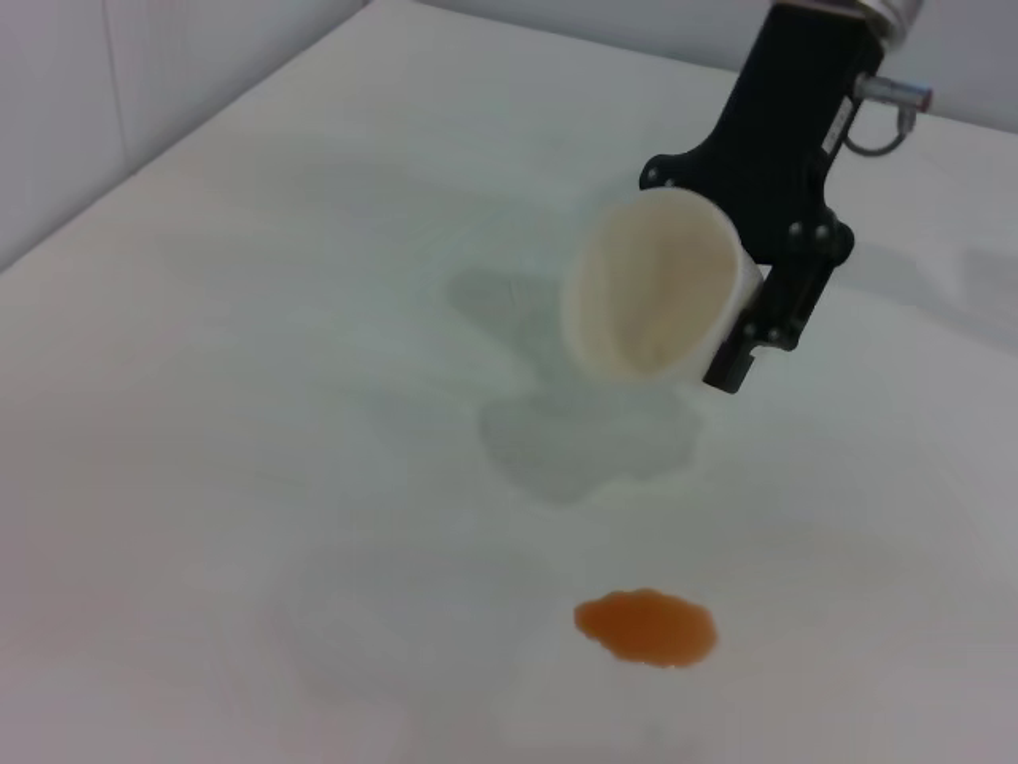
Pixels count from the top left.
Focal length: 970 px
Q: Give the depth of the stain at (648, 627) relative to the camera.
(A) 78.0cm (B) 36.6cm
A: (B) 36.6cm
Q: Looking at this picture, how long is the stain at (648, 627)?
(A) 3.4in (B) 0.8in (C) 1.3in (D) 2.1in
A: (D) 2.1in
